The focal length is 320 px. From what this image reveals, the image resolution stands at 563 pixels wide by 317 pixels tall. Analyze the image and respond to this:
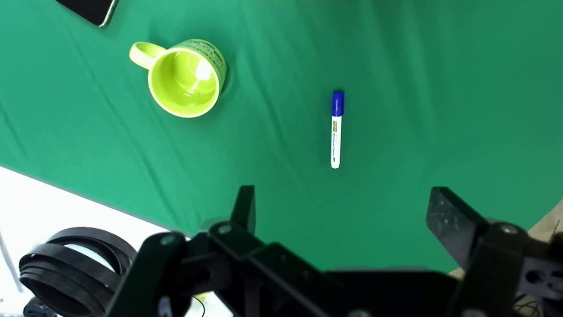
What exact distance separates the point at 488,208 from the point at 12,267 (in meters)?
0.965

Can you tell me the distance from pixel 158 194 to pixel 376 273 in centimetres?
55.0

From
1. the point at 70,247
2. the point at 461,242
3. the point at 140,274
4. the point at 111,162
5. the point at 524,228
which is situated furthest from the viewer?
the point at 524,228

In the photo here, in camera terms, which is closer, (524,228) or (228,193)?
(228,193)

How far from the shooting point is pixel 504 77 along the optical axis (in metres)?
0.514

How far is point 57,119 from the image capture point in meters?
0.509

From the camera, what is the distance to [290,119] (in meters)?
0.527

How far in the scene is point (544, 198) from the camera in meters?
0.634

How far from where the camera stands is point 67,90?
1.605 feet

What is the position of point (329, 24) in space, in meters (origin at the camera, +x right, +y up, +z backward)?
(0.066, 0.194, -0.463)

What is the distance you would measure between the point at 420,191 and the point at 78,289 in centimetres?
64.9

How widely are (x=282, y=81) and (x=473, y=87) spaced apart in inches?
12.15

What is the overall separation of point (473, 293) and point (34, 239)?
0.770m

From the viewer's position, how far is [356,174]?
0.583 m

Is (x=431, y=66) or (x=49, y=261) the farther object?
(x=49, y=261)

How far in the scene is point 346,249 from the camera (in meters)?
0.674

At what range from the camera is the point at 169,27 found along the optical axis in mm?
455

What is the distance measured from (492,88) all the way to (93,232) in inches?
29.53

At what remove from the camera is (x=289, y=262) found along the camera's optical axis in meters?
0.090

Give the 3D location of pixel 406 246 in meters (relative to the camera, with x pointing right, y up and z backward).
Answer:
(0.258, -0.183, -0.680)

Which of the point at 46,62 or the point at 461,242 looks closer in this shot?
the point at 461,242

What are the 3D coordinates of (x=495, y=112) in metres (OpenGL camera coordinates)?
(0.355, 0.080, -0.541)

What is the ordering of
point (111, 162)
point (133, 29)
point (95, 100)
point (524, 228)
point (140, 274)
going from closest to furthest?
1. point (140, 274)
2. point (133, 29)
3. point (95, 100)
4. point (111, 162)
5. point (524, 228)
